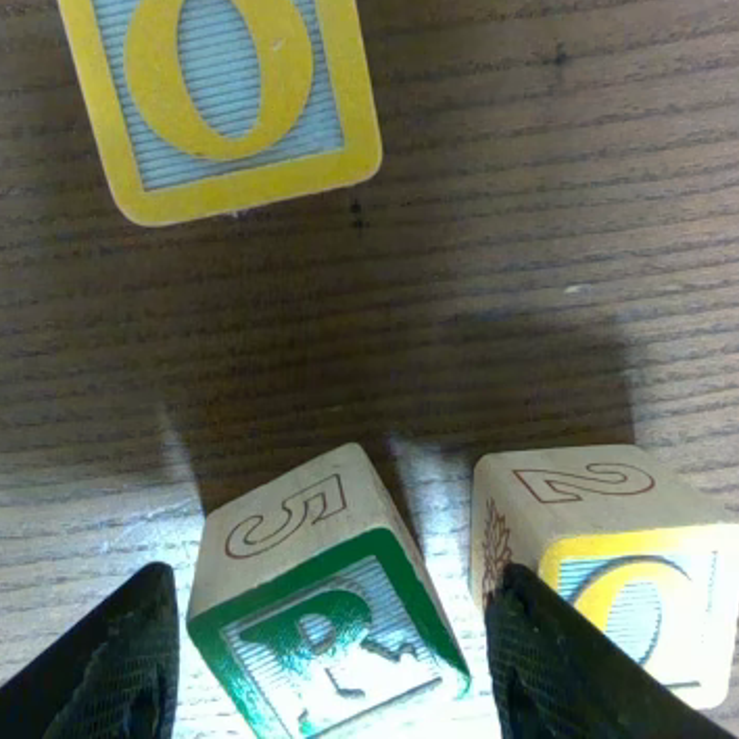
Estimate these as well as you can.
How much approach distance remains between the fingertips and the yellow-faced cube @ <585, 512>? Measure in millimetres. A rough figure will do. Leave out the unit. 7
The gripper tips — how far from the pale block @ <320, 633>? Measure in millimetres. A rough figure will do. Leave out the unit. 5
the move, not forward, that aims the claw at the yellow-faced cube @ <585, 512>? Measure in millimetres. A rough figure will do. right: 38 and up: 10
